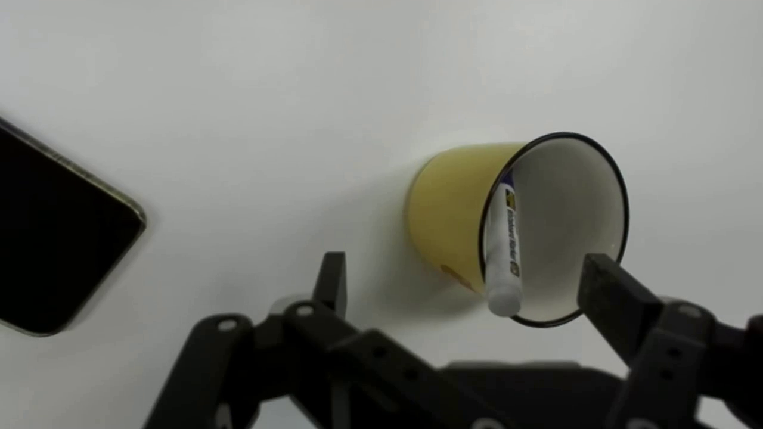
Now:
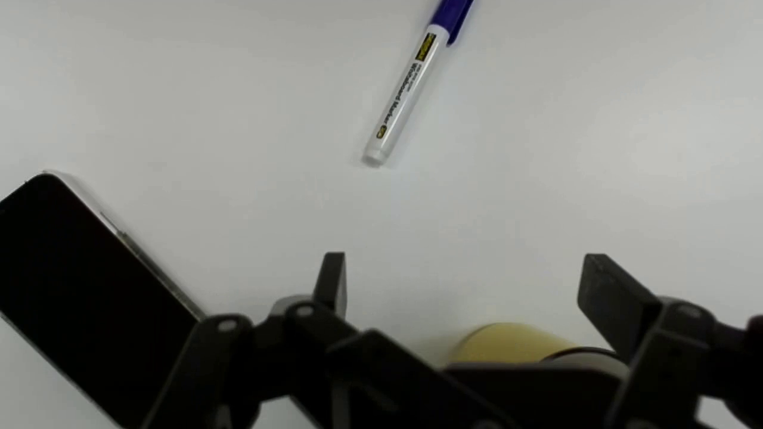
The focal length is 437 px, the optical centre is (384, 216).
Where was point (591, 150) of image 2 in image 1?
out of view
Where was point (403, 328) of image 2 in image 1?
[347, 162]
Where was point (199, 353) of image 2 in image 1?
on the gripper
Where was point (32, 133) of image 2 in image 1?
out of view
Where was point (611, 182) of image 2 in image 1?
out of view
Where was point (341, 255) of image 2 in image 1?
on the gripper
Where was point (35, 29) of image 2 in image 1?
out of view
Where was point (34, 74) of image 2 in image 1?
out of view
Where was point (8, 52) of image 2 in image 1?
out of view
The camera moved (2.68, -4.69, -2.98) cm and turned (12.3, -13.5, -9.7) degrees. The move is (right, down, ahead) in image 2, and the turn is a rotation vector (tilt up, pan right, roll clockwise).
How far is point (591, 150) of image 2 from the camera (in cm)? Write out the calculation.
Same point in image 1: out of view, so can't triangulate
Depth by eye ≈ 30.5 cm
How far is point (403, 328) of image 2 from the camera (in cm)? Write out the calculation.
Same point in image 1: (347, 162)
Lens distortion: small
With the camera's turn undone = (347, 162) rotated by (-12.3, 13.5, 9.7) degrees = (452, 259)
Disparity in y = 259 - 328 = -69 px
Pixels from centre = 259 - 216 = 43 px
Depth = (focal length × move down - pixels from centre × move ahead) / disparity = (437 × (-4.69) - 43 × (-2.98)) / (-69) = (-2049.53 - (-128.14)) / (-69) = -1921.39 / (-69) = 27.8 cm
